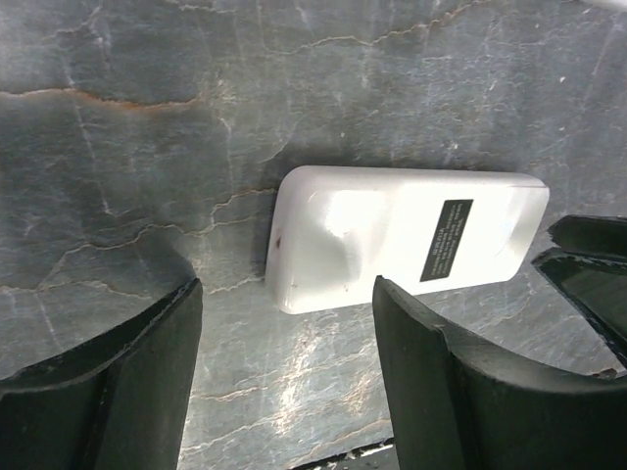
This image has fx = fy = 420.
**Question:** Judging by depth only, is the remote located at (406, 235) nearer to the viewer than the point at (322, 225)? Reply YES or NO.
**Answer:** NO

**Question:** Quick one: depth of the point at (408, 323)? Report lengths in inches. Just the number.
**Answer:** 4.2

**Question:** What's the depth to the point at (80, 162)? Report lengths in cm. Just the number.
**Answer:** 11.4

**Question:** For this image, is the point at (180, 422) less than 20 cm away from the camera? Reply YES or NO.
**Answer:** YES

